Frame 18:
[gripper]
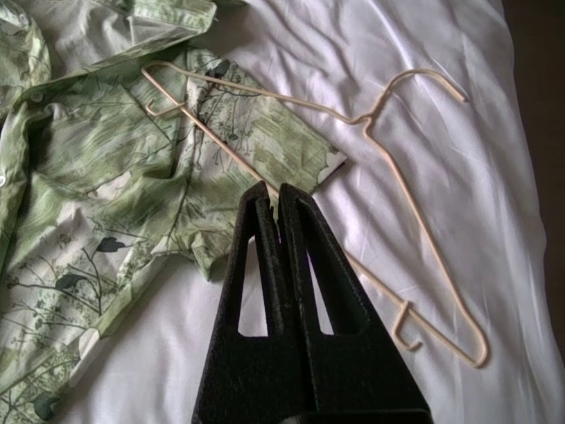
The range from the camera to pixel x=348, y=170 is 41cm.
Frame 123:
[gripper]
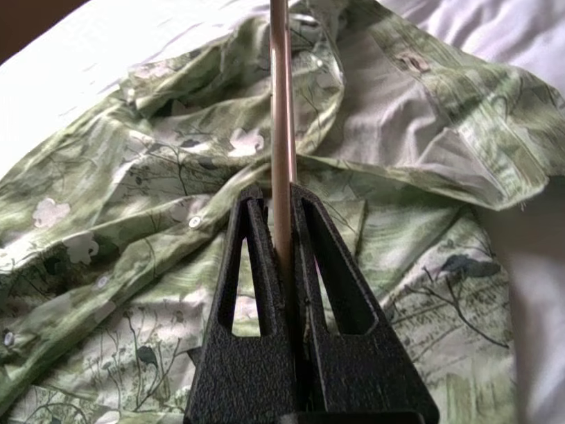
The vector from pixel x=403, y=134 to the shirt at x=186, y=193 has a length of 22cm.
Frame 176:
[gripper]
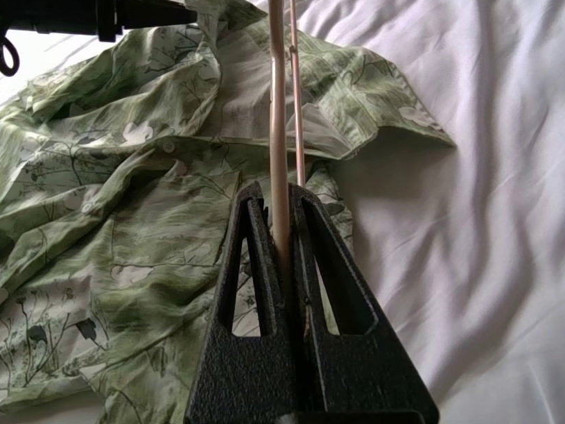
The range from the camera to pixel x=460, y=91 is 38cm.
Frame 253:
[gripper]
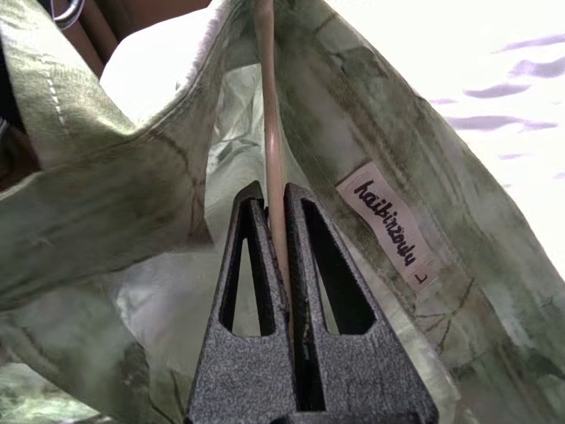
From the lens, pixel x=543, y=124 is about 39cm away.
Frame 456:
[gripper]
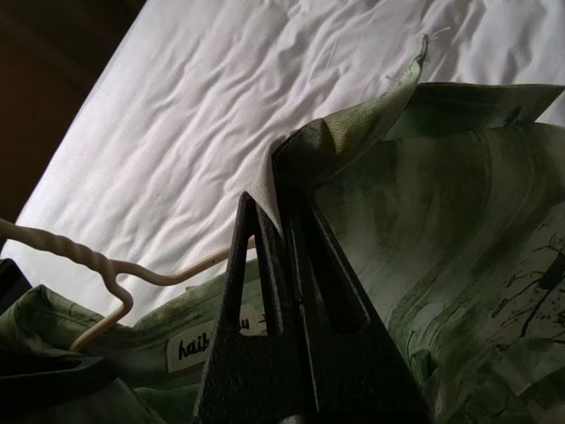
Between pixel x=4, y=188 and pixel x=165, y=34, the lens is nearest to pixel x=165, y=34.
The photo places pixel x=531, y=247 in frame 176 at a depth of 29cm.
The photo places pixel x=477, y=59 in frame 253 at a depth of 48cm.
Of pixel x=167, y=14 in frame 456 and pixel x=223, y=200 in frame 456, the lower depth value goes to pixel x=223, y=200 in frame 456.
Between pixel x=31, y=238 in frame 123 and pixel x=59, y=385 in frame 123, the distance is 17cm.
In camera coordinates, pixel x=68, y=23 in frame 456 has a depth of 139cm.
